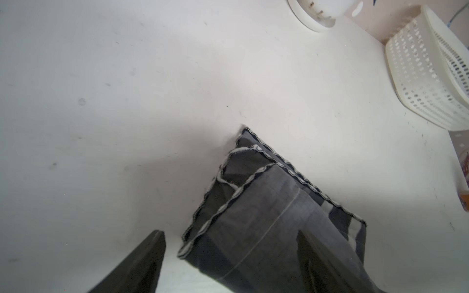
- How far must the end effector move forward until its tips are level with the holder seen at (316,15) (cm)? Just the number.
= 28.7
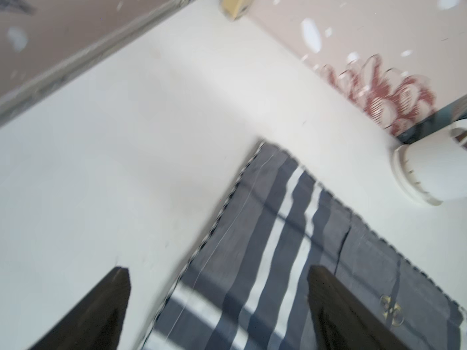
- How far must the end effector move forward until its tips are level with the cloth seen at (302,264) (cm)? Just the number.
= 12.9
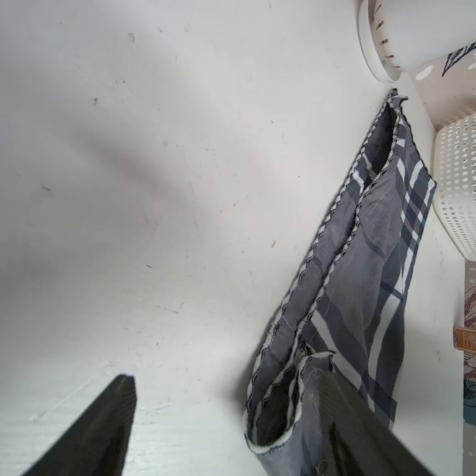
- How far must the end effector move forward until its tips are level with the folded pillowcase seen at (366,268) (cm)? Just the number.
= 19.6
